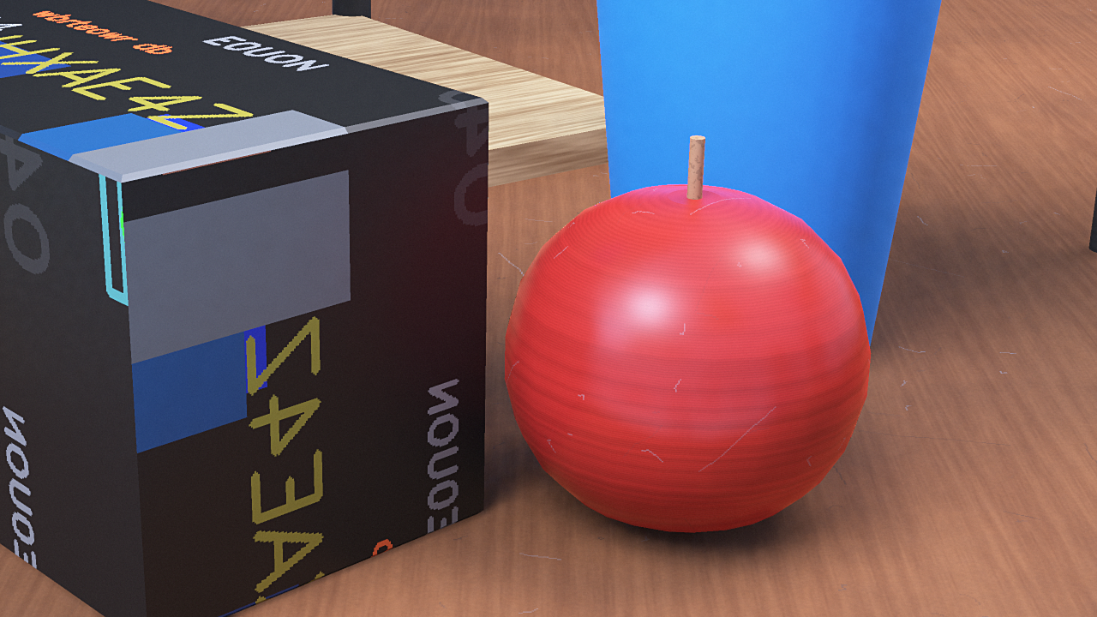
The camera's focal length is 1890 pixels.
Prompt: please estimate depth for point <741, 170>
Use cm. Roughly is fine. Leave out the unit.
Response: 36

Prompt: Depth of point <146, 139> from the viewer, in cm? Roughly is fine. Leave out the unit.
Response: 27

Prompt: Which lies at a shorter distance from the camera: point <306, 460> or point <911, 274>?
Response: point <306, 460>

